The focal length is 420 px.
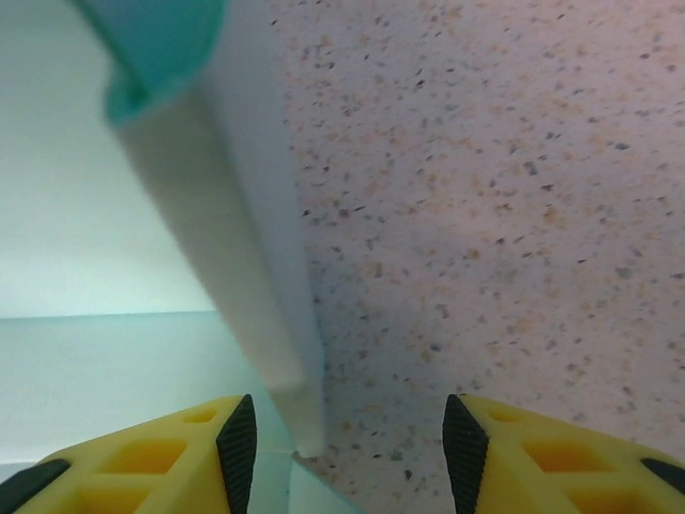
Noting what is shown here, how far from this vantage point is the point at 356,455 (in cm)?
11.6

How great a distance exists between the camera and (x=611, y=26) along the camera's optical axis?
0.14 m

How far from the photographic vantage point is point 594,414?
0.370 feet

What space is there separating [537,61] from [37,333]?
0.600 ft

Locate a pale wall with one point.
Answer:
(252, 277)

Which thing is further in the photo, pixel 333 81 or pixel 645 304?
pixel 333 81

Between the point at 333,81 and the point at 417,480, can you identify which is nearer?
the point at 417,480

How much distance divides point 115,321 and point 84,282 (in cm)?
1.5

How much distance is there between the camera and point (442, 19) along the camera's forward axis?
5.54 inches

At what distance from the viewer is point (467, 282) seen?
12.3 centimetres

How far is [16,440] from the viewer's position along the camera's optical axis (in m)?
0.12

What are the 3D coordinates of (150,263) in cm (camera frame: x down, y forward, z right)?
(0.1, 12.5, -5.8)

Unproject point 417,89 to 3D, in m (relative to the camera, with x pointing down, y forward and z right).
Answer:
(-0.056, 0.137, 0.024)

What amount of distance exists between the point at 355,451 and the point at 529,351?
5.6 cm

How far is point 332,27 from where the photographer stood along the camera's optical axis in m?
0.14

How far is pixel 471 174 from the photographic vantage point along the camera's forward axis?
0.13 metres

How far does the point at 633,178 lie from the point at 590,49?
0.04 m
